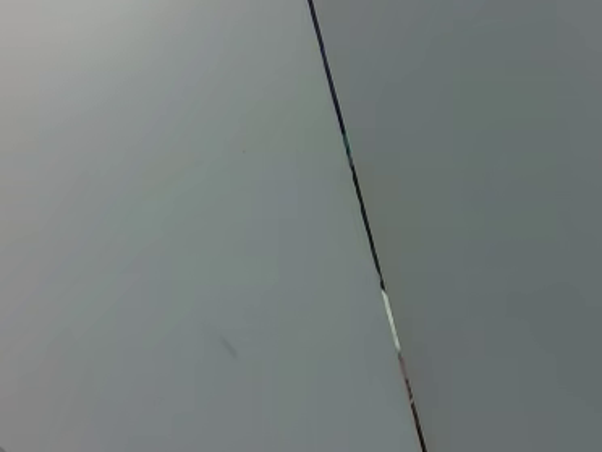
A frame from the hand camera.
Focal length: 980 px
Operator: The point at (567, 324) and the point at (15, 224): which one is nearer to the camera?
Robot: The point at (567, 324).
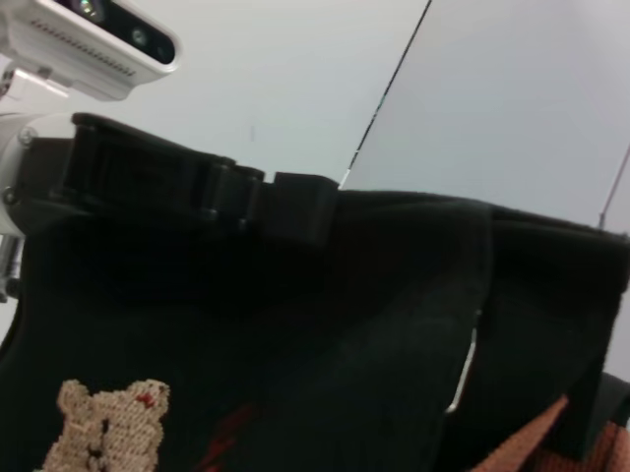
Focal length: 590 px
Operator: The point at (364, 15) and the point at (86, 88): which one is nearer to the camera?
Robot: The point at (86, 88).
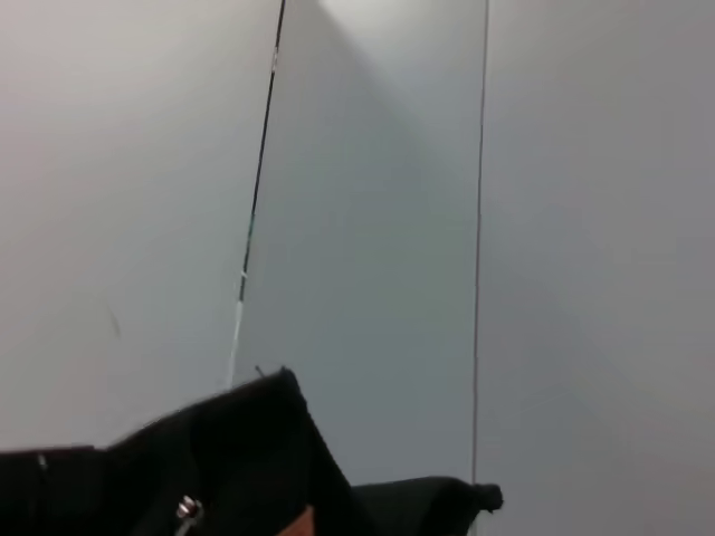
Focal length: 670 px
Operator: The point at (253, 202) and the point at (540, 115): which one is nearer to the camera?
Robot: The point at (540, 115).
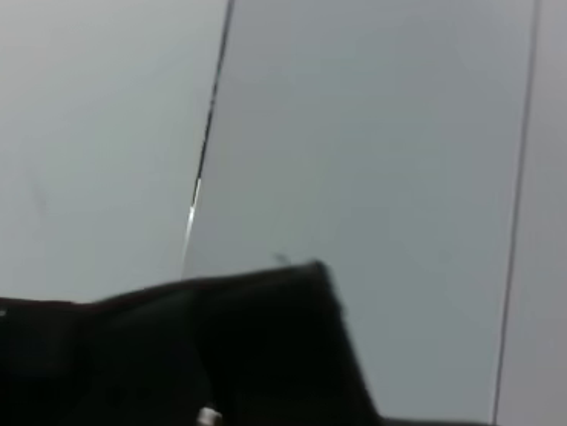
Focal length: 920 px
Operator: The point at (29, 244) and the point at (468, 141): which one is nearer to the camera?
Robot: The point at (468, 141).
